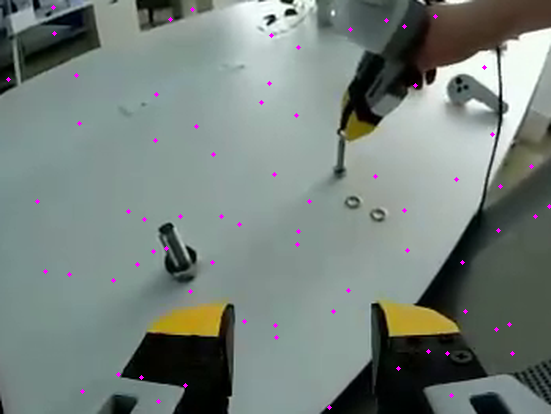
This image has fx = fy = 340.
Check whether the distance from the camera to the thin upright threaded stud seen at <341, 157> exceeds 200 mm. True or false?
True.
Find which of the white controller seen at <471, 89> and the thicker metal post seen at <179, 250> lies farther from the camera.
The white controller.
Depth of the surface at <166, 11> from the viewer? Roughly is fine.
About 3790 mm.
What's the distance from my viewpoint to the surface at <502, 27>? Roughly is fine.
About 207 mm.
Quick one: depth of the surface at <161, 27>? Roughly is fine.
About 1051 mm.
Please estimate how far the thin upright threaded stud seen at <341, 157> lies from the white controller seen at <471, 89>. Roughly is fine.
About 356 mm.
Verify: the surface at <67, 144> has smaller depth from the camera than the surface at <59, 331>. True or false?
False.
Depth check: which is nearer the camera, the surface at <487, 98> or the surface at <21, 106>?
The surface at <487, 98>.
